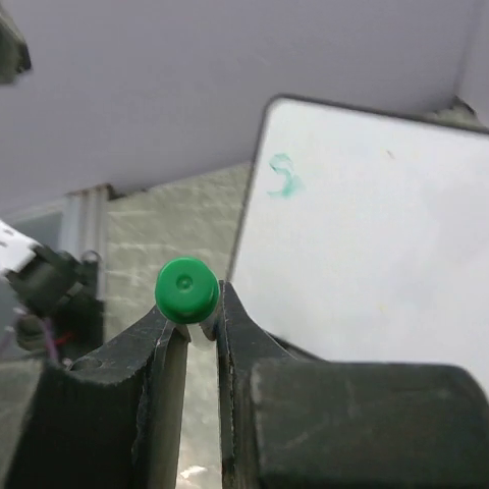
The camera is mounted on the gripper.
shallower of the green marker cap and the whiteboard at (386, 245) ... The green marker cap
